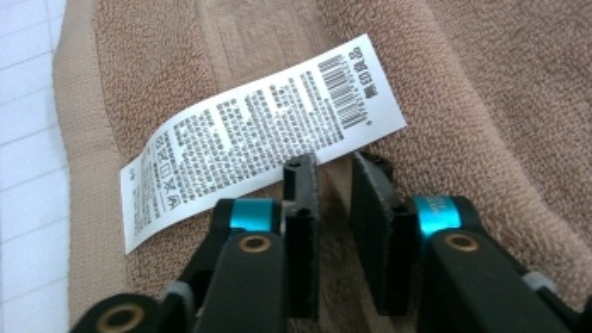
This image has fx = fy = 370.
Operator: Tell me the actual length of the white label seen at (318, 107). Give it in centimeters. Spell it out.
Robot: Nine centimetres
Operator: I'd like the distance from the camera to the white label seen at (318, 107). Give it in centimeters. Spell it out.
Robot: Eleven centimetres
